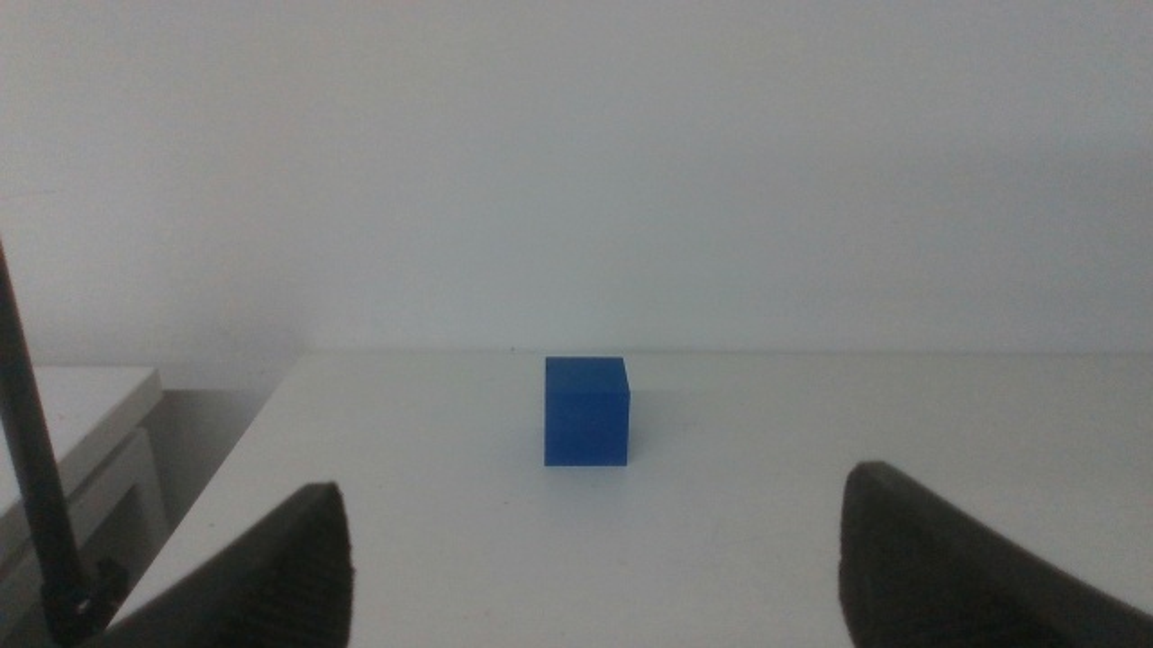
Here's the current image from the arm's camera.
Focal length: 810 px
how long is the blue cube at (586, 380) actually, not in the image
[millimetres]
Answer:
Roughly 68 millimetres.
